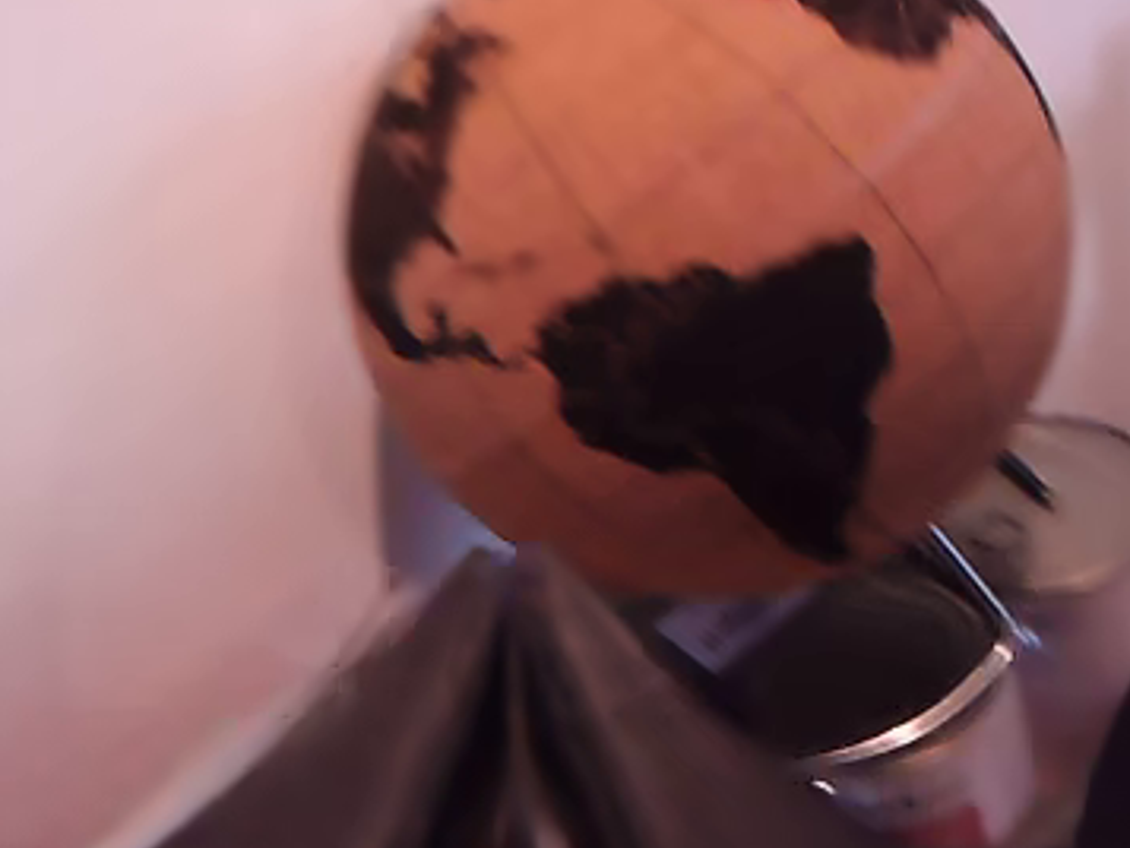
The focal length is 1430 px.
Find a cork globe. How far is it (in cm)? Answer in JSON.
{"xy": [710, 191], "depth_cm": 39.4}
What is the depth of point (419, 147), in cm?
43.9
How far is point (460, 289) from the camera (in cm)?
42.5
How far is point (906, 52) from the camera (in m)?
0.409
